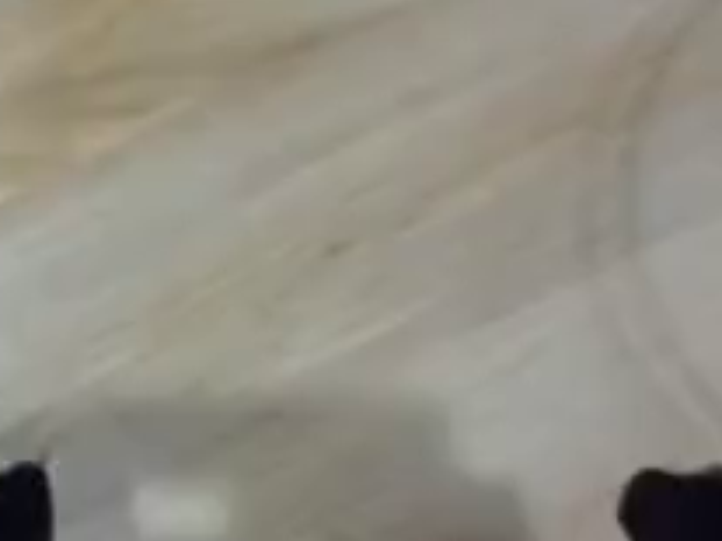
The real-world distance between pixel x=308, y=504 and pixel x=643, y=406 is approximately 13.8 centimetres.
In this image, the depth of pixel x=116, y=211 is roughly 54.0 centimetres.
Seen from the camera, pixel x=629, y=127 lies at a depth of 56.9 centimetres.
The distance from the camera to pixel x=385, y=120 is 56.0 centimetres.
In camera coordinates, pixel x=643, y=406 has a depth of 54.7 centimetres.
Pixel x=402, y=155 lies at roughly 55.7 centimetres from the camera.
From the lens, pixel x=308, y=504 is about 52.4 centimetres away.
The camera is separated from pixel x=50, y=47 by 55.1 centimetres.
